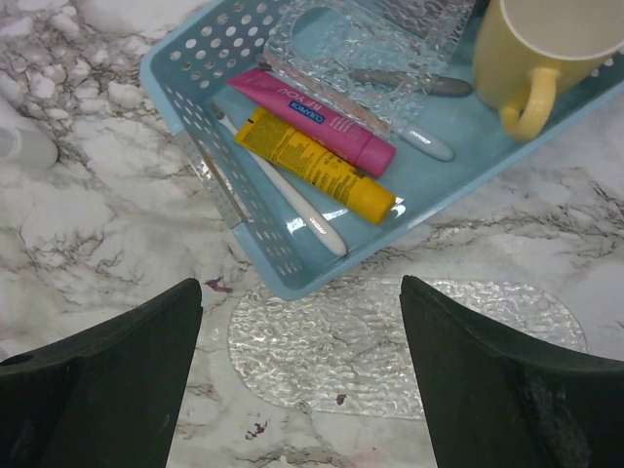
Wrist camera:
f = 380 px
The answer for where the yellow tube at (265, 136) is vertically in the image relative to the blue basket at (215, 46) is down.
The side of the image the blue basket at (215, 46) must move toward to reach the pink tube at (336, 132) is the right.
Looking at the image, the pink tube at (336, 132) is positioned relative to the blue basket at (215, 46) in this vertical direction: down.
